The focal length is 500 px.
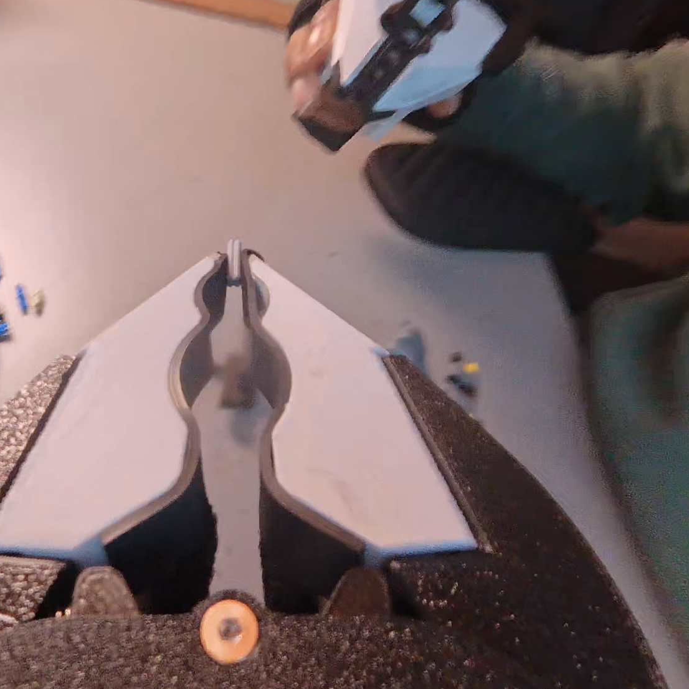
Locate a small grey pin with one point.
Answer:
(233, 259)

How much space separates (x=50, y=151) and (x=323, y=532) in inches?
14.69

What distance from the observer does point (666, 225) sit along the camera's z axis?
1.657 feet

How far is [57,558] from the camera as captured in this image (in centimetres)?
5.8

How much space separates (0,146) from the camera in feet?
1.02

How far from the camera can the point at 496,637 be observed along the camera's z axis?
0.06 m

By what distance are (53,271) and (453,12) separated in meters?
0.23

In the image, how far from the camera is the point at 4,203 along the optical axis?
0.918 feet

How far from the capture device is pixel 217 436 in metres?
0.23

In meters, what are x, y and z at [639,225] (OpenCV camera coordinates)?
(0.251, -0.110, 0.506)

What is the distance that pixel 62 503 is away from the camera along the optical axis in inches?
2.52

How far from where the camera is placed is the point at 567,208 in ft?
1.41

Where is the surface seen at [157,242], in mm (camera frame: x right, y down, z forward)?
(-121, -66, 298)
